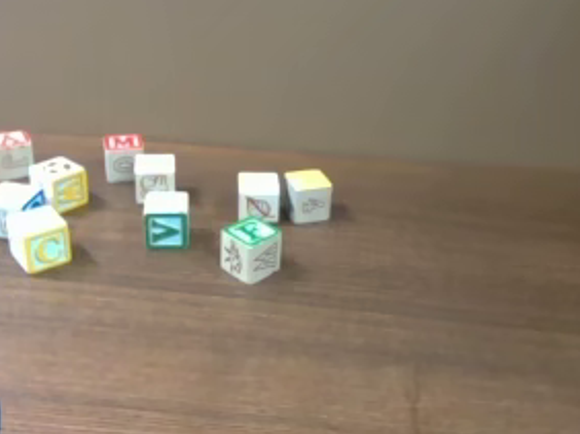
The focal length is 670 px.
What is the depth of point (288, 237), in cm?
49.6
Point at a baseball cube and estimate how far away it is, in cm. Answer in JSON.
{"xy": [124, 145], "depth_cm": 55.3}
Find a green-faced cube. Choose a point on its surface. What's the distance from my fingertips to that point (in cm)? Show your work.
Where the fingertips would meet: at (318, 418), depth ~ 9.5 cm
Green-faced cube: at (165, 202), depth ~ 47.0 cm
Forward = object depth - fingertip depth = 47.0 - 9.5 = 37.5 cm
Right of the fingertips ~ -10.8 cm
Down from the fingertips ~ -1.5 cm
Straight-line distance = sqrt(forward**2 + right**2 + down**2) = sqrt(37.5**2 + (-10.8)**2 + (-1.5)**2) = 39.1 cm
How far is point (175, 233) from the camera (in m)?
0.466
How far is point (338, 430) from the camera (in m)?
0.333
